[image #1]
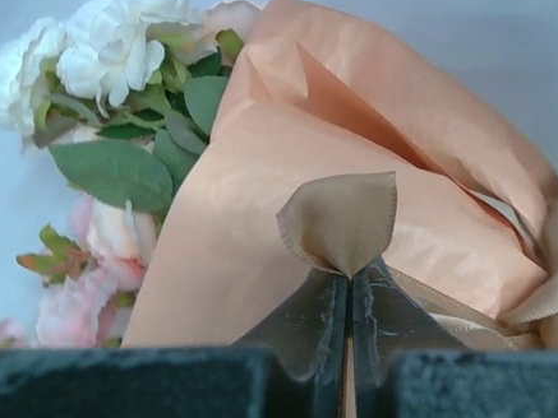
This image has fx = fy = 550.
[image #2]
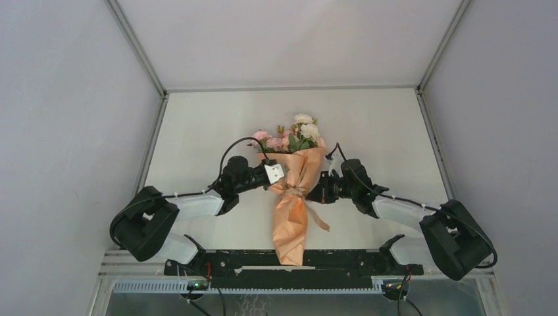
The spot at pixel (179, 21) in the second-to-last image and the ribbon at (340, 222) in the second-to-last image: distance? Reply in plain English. I get 7.9 inches.
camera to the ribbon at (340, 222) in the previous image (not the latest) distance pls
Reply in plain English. Around 4.2 inches.
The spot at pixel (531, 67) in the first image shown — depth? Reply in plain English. 10.6 inches.
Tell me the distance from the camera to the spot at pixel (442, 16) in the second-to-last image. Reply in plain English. 12.2 inches.
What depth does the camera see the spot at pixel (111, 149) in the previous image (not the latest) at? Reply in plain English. Looks like 10.6 inches.
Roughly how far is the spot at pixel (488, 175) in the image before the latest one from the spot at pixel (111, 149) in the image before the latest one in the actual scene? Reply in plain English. roughly 6.9 inches
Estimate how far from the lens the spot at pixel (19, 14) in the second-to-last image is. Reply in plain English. Approximately 21.7 inches.
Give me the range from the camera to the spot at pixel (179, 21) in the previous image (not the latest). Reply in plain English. Approximately 10.8 inches.
